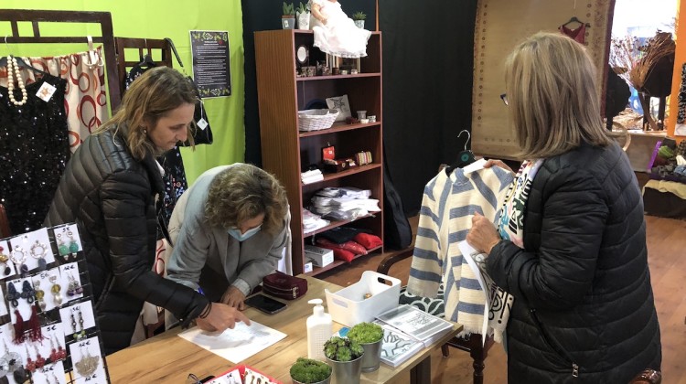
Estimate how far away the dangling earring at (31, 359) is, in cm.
111.7
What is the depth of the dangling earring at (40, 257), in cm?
112.0
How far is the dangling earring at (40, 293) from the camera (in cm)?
111.7
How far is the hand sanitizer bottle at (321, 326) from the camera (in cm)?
155.1
